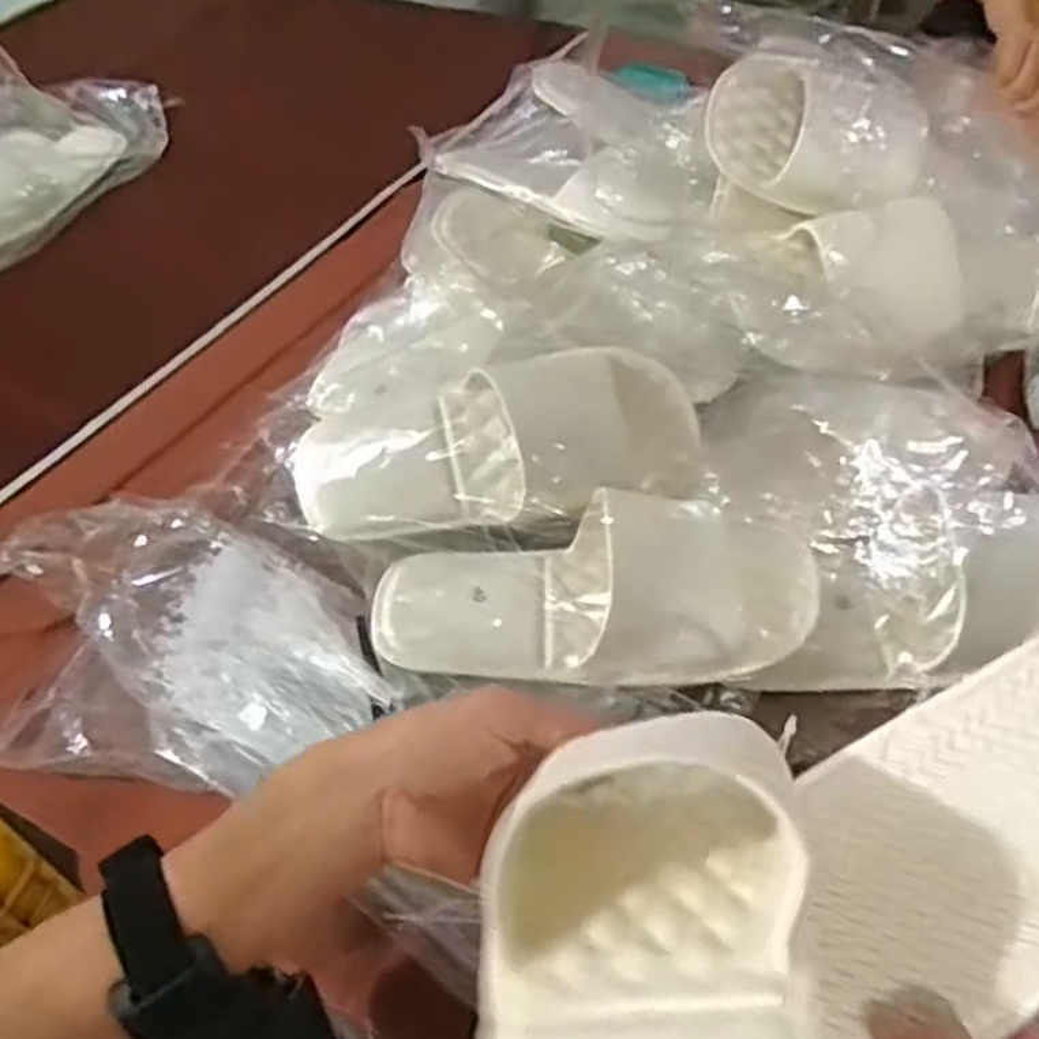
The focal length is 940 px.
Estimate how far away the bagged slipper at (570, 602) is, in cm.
49.6
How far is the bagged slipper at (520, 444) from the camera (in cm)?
54.2
